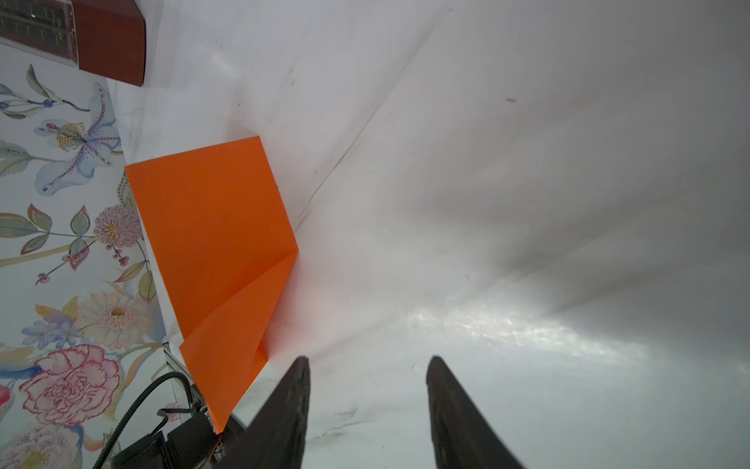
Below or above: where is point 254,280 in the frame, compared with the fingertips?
Point 254,280 appears above the fingertips in the frame.
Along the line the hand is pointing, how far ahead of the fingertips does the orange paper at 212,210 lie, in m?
It's 0.118 m.
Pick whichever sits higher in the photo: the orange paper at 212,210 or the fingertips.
The orange paper at 212,210 is higher in the photo.
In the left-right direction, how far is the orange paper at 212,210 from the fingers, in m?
It comes to 0.112 m left.
